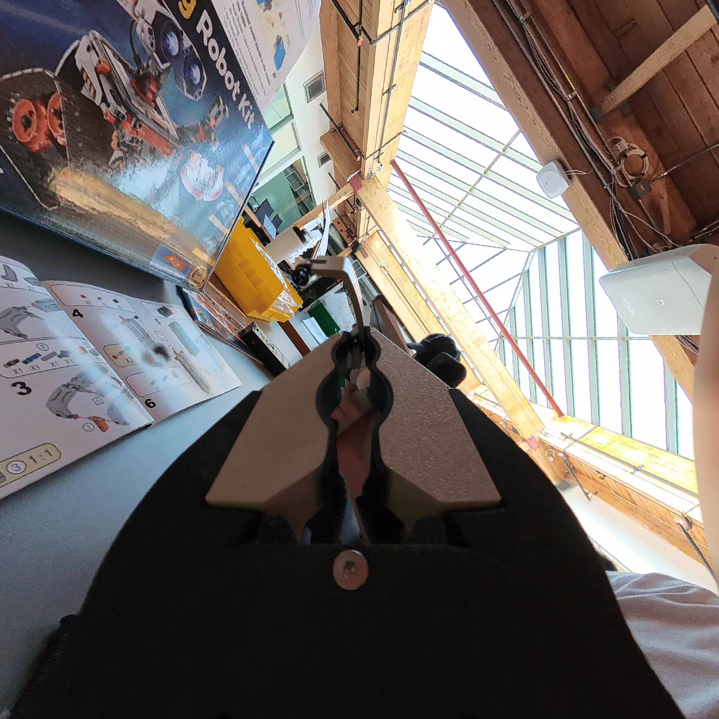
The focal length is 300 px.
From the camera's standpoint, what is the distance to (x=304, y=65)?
16.001ft

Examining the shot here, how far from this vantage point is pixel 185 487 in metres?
0.067

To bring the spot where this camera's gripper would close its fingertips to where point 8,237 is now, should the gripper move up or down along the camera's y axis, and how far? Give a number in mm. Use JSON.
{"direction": "up", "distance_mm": 69}

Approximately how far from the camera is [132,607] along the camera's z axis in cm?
4.9

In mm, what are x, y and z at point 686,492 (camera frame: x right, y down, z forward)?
(4100, 1669, 3781)

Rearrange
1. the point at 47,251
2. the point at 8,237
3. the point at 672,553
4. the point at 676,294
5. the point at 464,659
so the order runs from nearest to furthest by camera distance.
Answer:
1. the point at 464,659
2. the point at 8,237
3. the point at 47,251
4. the point at 676,294
5. the point at 672,553

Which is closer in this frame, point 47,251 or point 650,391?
point 47,251

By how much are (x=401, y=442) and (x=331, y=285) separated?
1448mm

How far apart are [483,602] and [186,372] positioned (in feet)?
1.019

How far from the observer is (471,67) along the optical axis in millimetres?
4232

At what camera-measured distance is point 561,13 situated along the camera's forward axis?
214.0 centimetres

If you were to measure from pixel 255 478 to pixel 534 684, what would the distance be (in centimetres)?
5.7

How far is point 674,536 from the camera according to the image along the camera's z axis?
13.161 ft

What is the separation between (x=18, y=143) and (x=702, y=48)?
3164 mm

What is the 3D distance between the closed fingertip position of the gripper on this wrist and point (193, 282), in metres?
0.304

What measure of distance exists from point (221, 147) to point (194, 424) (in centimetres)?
28.2

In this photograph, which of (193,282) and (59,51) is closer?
(59,51)

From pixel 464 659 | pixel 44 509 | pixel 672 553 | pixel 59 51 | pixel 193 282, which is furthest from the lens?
pixel 672 553

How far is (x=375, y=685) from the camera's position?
3.9cm

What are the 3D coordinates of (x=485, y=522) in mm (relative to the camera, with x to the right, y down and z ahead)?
(25, 33, 60)

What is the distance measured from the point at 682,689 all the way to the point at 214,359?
0.488 metres

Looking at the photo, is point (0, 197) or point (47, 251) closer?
point (0, 197)

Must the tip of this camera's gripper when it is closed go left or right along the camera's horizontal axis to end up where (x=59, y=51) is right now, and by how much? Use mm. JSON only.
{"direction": "left", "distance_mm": 174}

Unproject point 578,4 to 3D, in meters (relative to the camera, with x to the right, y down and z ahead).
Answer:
(1.522, -2.470, 2.098)

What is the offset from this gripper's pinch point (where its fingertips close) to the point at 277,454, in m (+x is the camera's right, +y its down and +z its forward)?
(-0.020, 0.038, -0.078)

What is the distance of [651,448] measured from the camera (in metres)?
4.624

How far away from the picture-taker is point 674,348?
7.965ft
